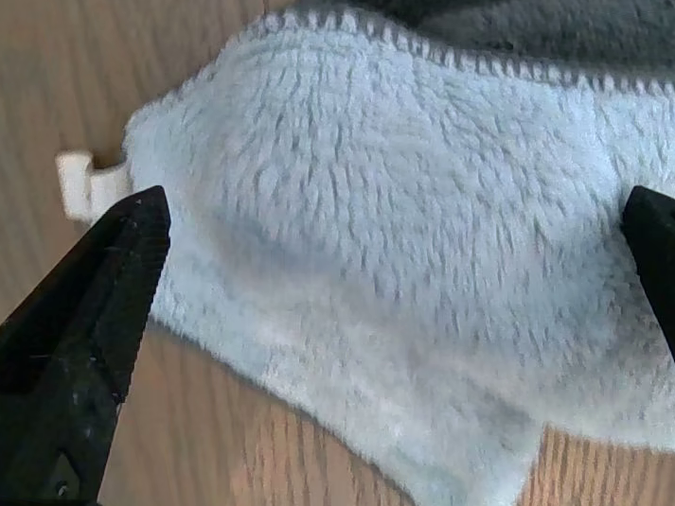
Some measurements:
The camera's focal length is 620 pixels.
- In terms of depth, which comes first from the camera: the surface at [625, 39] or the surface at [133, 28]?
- The surface at [625, 39]
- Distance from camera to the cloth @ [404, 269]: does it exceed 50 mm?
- Yes
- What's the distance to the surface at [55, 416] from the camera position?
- 72 mm
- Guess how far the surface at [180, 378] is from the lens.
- 195 mm
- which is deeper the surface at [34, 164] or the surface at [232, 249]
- The surface at [34, 164]
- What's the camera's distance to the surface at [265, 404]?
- 196 mm
